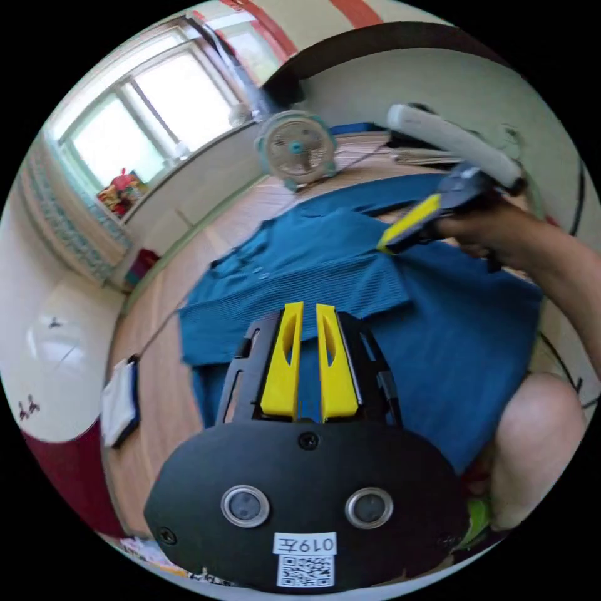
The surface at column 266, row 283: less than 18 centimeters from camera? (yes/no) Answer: No.
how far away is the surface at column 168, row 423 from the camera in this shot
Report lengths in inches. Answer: Roughly 11.6 inches.
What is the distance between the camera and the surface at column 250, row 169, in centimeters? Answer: Roughly 123.6 centimeters.
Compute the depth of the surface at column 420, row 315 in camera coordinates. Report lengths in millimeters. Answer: Roughly 219 millimeters.
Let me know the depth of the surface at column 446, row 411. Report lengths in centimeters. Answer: Roughly 14.7 centimeters.
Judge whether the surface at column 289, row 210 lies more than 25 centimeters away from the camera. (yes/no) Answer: Yes.
